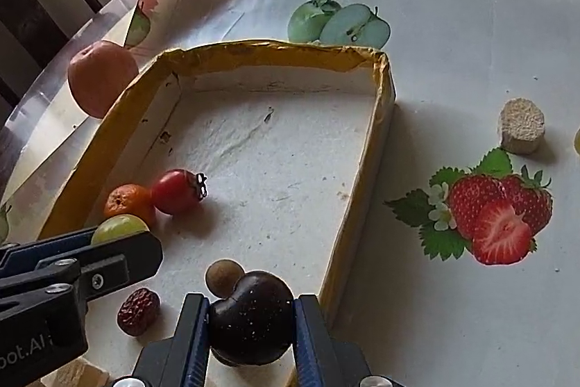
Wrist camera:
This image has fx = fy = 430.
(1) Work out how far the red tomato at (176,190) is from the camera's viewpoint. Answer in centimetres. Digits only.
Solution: 26.6
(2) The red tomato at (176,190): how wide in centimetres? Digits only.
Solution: 3.5
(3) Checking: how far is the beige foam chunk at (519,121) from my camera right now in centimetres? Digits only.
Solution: 20.8
